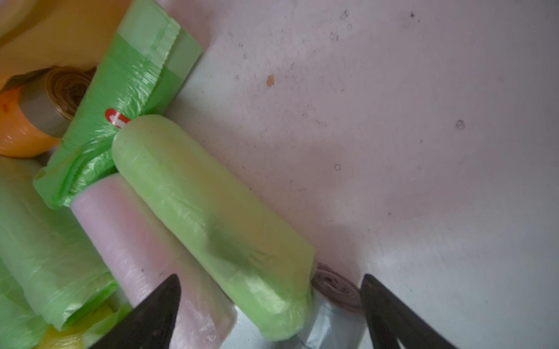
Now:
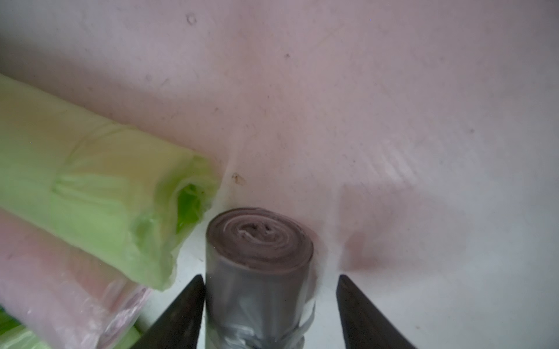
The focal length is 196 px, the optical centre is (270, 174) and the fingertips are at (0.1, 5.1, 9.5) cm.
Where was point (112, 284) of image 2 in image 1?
[226, 320]
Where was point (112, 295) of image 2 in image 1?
[224, 328]
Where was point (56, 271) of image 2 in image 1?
[192, 297]
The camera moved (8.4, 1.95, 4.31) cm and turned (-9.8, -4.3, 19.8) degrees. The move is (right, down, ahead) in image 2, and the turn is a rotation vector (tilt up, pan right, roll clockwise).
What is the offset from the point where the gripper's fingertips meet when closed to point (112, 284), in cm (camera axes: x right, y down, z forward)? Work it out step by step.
Same point in image 1: (226, 320)
Lens distortion: small
With the camera's turn undone = (226, 320) rotated by (9.8, 4.3, -19.8) degrees = (286, 276)
Shift in x = 286 - 112 = 174 px
Pixels from centre = 286 - 270 = 16 px
Depth = (focal length * move right - pixels from centre * move ahead) / shift = (196 * 8.4 - 16 * 4.31) / 174 = (1646.4 - 68.96) / 174 = 1577.44 / 174 = 9.1 cm
Right of the camera ~ -7.3 cm
Down from the camera ~ 4.8 cm
From the fingertips = (right, down, depth) - fingertips = (-7.3, 4.8, 9.1) - (0.1, 5.1, 9.5) = (-7.4, -0.3, -0.4) cm
Between the fingers? no
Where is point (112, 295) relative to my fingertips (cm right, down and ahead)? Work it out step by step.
Same point in image 1: (224, 328)
Lens distortion: small
With the camera's turn undone = (224, 328) rotated by (9.8, 4.3, -19.8) degrees = (286, 283)
Shift in x = 286 - 112 = 174 px
Pixels from centre = 286 - 270 = 16 px
Depth = (focal length * move right - pixels from centre * move ahead) / shift = (196 * 8.4 - 16 * 4.31) / 174 = (1646.4 - 68.96) / 174 = 1577.44 / 174 = 9.1 cm
Right of the camera ~ -7.3 cm
Down from the camera ~ 5.3 cm
From the fingertips = (right, down, depth) - fingertips = (-7.3, 5.3, 9.1) - (0.1, 5.1, 9.5) = (-7.4, 0.2, -0.4) cm
Between the fingers? no
